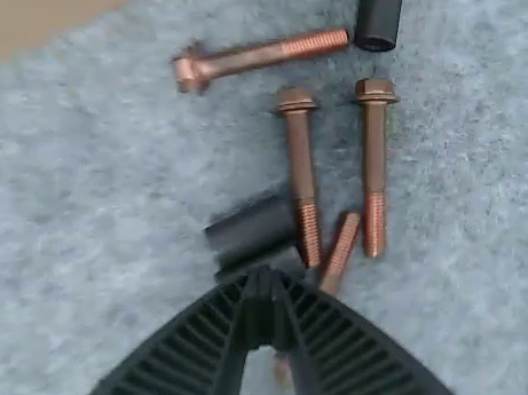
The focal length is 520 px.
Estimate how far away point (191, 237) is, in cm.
21.7
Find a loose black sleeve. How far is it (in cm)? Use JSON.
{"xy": [379, 4], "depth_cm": 21.5}
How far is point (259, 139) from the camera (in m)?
0.22
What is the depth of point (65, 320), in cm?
21.1
